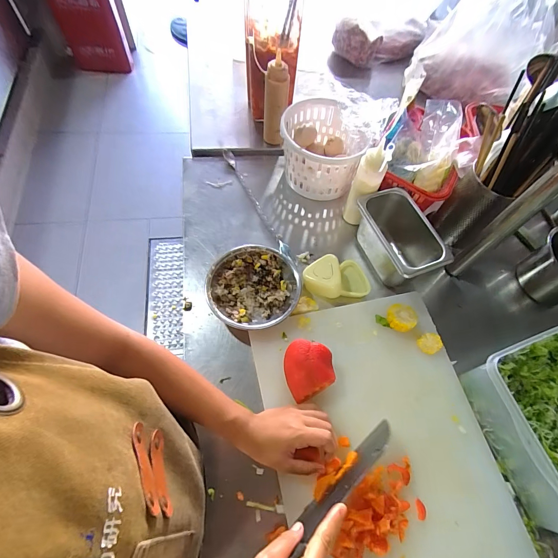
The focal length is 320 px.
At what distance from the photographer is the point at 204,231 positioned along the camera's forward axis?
59.6cm

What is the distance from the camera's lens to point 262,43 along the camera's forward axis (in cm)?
60.2

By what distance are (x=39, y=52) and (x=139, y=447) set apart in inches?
74.65

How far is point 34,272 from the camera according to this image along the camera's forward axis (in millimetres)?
255

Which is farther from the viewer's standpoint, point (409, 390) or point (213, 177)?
point (213, 177)

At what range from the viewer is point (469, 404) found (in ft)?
1.524

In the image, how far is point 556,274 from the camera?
1.785ft

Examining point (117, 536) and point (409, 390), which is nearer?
point (117, 536)

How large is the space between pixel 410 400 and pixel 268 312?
26.0 cm

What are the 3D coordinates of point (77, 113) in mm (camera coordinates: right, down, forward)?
(-885, -729, 1509)

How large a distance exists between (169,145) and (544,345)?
1649 mm

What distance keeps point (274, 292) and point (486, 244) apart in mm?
373

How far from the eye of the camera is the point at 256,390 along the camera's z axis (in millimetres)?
481

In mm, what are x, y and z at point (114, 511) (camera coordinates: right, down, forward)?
(-92, 131, 181)

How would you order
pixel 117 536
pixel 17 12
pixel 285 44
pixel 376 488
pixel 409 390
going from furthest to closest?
pixel 17 12 → pixel 285 44 → pixel 409 390 → pixel 376 488 → pixel 117 536

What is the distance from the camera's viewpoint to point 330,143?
670 mm

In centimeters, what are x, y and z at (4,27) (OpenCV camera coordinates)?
(-109.4, -100.6, 140.2)

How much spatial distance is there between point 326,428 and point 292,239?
0.336m

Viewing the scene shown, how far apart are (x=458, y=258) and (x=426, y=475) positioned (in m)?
0.375

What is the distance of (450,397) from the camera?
0.459 meters

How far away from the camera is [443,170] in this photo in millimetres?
597

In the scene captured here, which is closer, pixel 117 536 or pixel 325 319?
pixel 117 536

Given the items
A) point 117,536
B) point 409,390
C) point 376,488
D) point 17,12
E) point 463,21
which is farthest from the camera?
point 17,12
